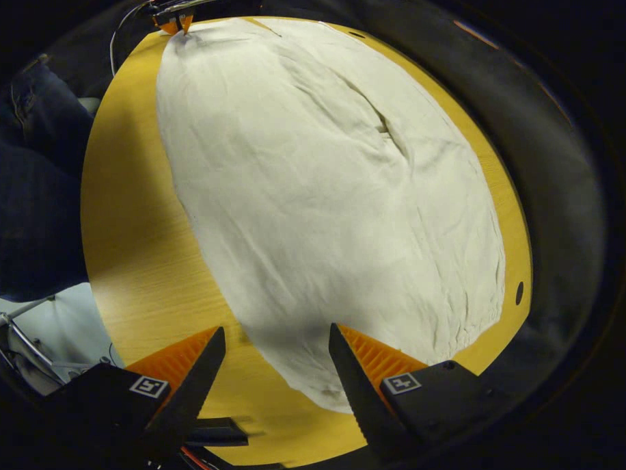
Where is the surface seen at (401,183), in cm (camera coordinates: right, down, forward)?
(8.9, -5.7, 19.9)

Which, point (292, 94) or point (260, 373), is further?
point (292, 94)

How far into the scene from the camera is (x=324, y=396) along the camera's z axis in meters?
0.15

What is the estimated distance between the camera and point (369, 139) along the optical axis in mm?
199

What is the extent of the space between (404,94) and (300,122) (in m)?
0.21

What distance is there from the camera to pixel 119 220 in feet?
0.45

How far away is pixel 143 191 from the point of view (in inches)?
5.81

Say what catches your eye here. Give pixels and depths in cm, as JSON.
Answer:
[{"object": "trousers", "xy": [330, 192], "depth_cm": 17.8}]

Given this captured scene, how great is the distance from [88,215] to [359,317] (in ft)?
0.92

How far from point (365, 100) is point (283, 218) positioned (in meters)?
0.20

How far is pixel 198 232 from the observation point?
15.4cm

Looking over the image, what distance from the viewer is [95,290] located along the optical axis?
12.0cm

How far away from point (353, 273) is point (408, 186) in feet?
0.37

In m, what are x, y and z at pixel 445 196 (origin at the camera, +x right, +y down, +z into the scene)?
(0.155, -0.049, 0.216)

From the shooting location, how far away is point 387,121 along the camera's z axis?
0.706 feet

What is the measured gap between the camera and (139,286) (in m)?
0.14
